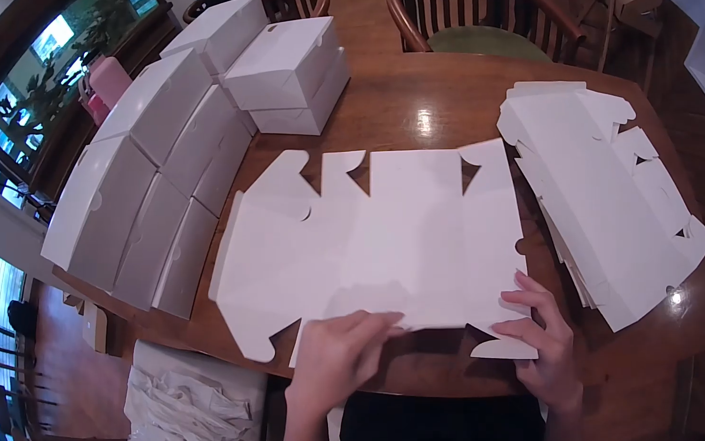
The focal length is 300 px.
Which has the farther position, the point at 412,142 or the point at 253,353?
the point at 412,142

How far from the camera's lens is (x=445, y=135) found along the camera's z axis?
405 mm

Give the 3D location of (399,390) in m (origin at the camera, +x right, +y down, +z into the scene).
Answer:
(0.047, 0.181, 0.274)

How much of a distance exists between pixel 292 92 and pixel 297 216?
17.2 centimetres

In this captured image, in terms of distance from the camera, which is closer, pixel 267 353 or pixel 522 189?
pixel 267 353

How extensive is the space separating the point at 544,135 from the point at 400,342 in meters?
0.35

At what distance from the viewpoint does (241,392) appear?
0.56m

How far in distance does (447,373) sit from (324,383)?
135 mm

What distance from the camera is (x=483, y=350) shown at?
0.21 metres

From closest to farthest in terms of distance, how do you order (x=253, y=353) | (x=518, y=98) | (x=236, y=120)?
(x=253, y=353)
(x=518, y=98)
(x=236, y=120)

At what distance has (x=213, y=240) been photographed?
1.378 ft

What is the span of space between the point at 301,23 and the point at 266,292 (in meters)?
0.41

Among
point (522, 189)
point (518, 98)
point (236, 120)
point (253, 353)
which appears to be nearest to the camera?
point (253, 353)

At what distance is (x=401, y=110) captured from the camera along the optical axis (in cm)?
45.5

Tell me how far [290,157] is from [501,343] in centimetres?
34.5

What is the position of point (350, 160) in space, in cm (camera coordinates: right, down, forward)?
(-0.3, -8.2, 40.3)

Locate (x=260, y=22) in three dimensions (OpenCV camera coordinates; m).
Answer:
(-0.175, -0.357, 0.428)

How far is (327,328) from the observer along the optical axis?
0.777 feet

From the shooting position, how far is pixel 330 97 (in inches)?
18.32

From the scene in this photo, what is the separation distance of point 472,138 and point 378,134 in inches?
5.62

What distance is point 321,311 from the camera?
0.33m

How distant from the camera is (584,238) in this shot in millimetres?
275
